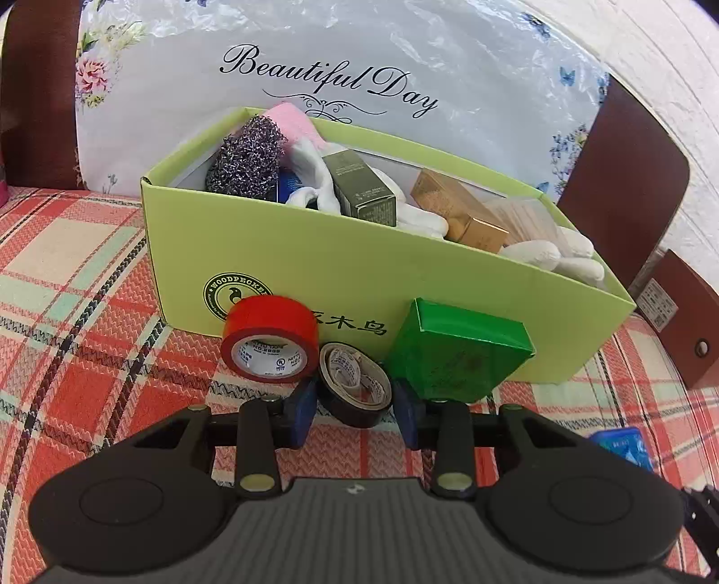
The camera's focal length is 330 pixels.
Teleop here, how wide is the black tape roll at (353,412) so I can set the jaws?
Around 3.7 cm
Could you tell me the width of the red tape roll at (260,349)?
Around 4.3 cm
